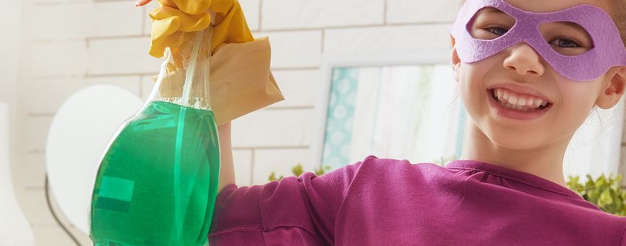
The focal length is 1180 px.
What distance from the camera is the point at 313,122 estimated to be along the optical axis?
2.72m

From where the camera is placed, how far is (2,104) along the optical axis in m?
2.35

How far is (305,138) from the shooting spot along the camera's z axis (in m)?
2.74

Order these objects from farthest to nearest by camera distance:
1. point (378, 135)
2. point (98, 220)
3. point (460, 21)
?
point (378, 135) → point (460, 21) → point (98, 220)

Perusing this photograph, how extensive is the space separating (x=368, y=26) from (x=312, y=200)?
162 cm

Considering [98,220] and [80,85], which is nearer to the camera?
[98,220]

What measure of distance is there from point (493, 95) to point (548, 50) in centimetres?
7

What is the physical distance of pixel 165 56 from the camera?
1.10 meters

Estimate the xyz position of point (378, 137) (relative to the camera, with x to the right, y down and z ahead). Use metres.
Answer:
(0.14, 0.03, 2.62)

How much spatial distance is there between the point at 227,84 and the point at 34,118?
192cm

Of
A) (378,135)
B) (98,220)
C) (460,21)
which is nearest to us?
(98,220)

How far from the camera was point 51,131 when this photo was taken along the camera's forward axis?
8.38ft

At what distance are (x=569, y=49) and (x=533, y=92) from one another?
0.06m

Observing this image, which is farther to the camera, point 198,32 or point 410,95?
point 410,95

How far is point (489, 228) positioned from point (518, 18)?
199mm

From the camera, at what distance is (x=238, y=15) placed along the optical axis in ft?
3.56

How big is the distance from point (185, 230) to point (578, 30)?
419 mm

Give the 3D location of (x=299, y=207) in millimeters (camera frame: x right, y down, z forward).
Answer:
(-13, 80, 1121)

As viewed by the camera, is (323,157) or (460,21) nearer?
(460,21)

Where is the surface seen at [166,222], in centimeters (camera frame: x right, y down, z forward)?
(-12, 8, 99)

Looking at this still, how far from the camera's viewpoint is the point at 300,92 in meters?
2.76

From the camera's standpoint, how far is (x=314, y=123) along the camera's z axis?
271 centimetres

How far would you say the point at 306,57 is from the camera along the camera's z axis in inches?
109
